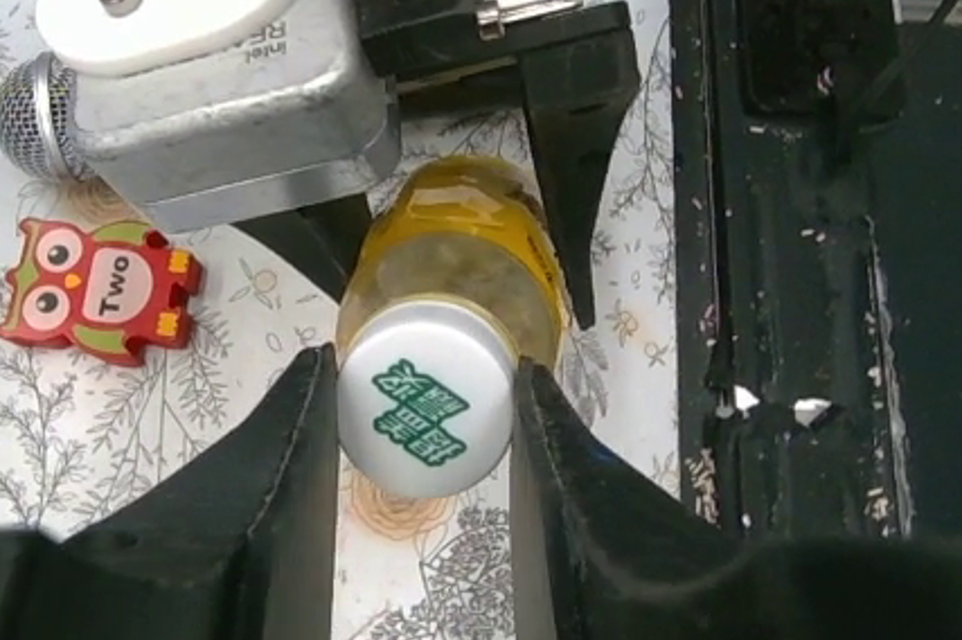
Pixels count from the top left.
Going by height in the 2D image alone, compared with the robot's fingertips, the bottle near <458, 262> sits higher.
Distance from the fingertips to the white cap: 13 mm.
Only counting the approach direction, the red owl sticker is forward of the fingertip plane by 127 mm.
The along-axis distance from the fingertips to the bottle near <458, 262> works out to 35 mm.
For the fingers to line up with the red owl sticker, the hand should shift 126 mm left.
